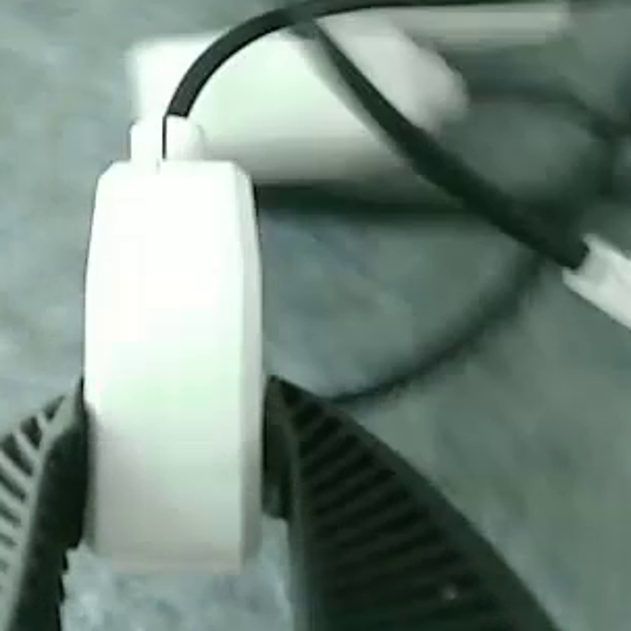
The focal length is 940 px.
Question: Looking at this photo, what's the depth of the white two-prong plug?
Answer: 11.8 centimeters

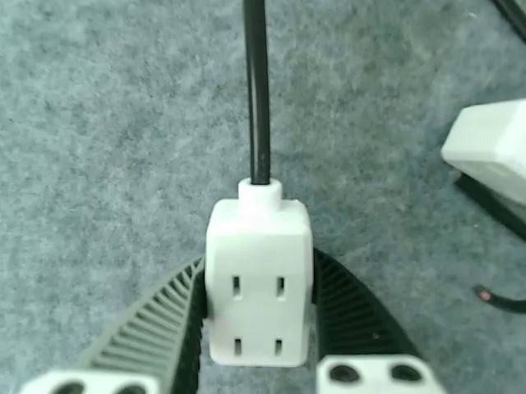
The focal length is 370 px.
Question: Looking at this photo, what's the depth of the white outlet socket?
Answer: 9.9 centimeters

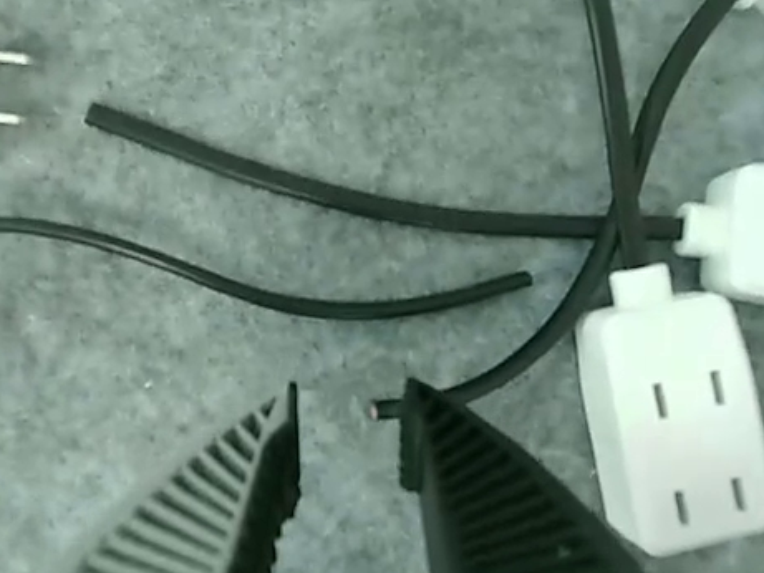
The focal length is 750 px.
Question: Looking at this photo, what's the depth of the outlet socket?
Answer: 14.8 centimeters

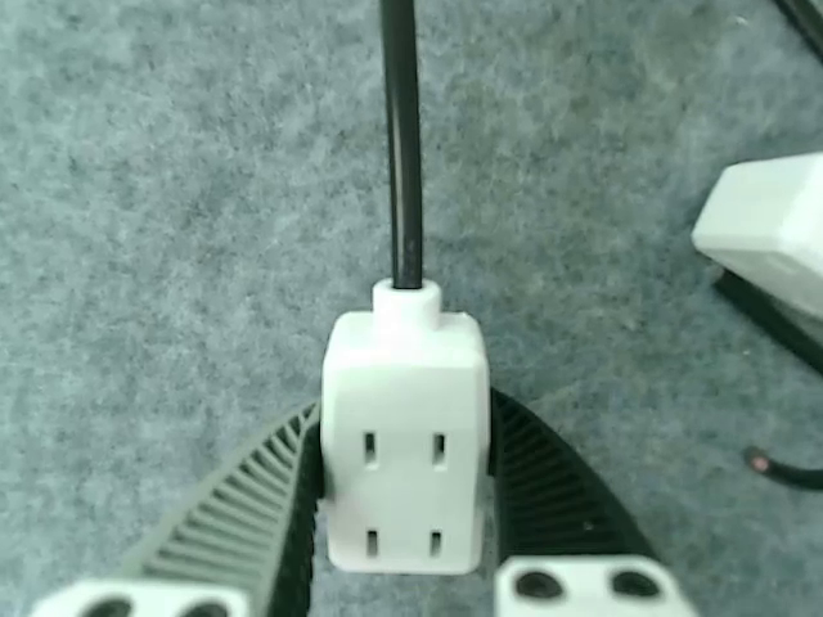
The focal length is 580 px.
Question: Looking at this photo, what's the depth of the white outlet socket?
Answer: 10.4 centimeters

